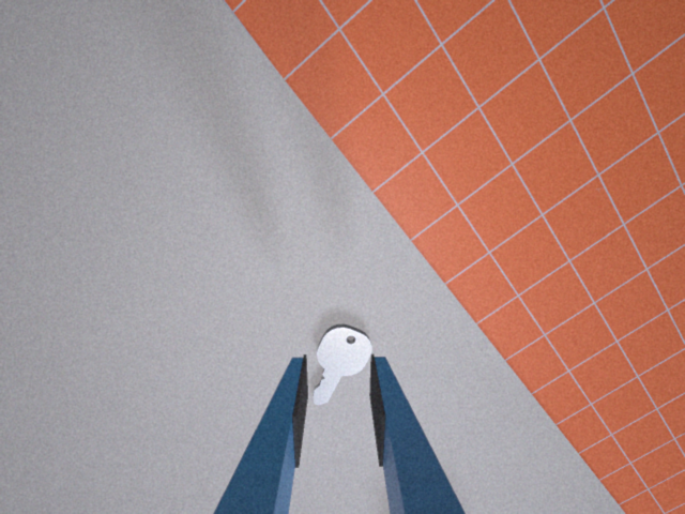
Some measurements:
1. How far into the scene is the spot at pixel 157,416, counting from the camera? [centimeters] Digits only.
13.2
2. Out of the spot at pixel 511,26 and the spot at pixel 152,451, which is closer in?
spot at pixel 511,26
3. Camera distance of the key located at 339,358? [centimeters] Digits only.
12.4
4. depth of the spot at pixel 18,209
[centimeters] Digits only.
10.6
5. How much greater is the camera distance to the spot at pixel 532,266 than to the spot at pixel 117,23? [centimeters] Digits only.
2.8
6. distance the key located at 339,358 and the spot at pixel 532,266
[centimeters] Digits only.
8.6
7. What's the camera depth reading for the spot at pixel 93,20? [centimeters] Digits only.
9.1
